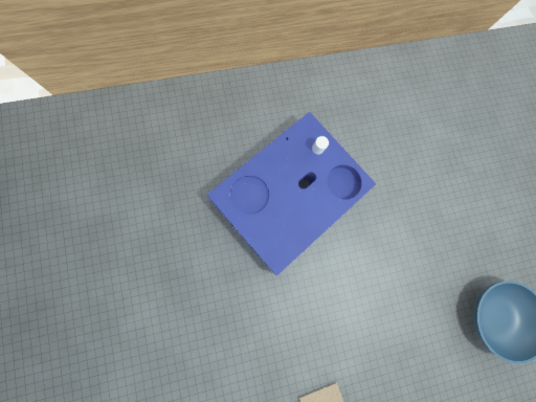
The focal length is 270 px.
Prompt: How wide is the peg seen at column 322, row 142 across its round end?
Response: 1.6 cm

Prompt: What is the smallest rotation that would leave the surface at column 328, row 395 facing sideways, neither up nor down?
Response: 62°

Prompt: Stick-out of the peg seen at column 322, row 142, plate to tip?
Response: 2.2 cm

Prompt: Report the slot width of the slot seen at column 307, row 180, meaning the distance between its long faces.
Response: 1.4 cm

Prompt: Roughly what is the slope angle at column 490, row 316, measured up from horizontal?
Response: 0°

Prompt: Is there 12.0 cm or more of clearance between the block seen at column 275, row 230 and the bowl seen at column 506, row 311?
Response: yes

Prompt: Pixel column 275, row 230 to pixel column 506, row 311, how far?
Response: 35.6 cm

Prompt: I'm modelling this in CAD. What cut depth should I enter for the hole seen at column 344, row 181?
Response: 1.4 cm

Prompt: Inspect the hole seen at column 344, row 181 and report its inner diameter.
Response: 4.8 cm

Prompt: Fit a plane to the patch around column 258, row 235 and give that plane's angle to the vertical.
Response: 90°

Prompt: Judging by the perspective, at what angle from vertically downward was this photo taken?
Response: 11°

